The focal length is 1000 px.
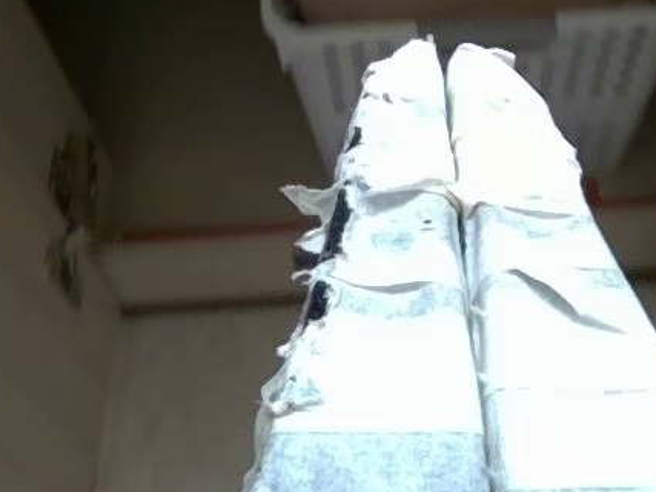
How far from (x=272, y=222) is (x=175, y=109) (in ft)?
0.437

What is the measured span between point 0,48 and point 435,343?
52.6 cm

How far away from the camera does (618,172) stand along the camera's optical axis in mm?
736

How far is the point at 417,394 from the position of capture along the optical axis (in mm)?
81

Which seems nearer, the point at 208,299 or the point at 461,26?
the point at 461,26

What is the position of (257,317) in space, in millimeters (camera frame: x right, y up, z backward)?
(-57, -55, -794)

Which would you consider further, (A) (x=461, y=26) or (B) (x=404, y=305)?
(A) (x=461, y=26)

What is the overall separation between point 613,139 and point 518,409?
630 millimetres

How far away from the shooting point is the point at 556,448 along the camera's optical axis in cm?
7.8

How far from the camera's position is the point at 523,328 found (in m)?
0.085

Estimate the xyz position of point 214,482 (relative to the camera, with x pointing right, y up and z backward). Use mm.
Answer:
(-83, -169, -742)

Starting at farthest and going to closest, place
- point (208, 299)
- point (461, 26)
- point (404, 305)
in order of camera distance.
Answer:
point (208, 299)
point (461, 26)
point (404, 305)

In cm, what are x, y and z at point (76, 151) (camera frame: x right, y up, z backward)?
(-16.8, 6.4, -66.1)

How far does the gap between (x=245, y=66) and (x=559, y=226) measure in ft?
2.365

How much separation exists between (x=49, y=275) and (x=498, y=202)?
1.808ft

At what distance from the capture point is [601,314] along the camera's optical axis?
0.279ft

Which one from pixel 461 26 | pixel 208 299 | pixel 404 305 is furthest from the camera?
pixel 208 299

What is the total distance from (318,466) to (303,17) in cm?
55.5

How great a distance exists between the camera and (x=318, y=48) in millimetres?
569

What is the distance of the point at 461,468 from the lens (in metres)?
0.077

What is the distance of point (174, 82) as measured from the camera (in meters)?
0.794

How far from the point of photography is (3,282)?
551 mm
